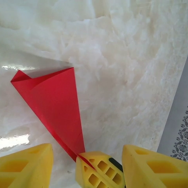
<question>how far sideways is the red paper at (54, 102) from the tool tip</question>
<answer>4.2 cm to the left.</answer>
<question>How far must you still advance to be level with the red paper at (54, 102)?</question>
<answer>10.1 cm.</answer>
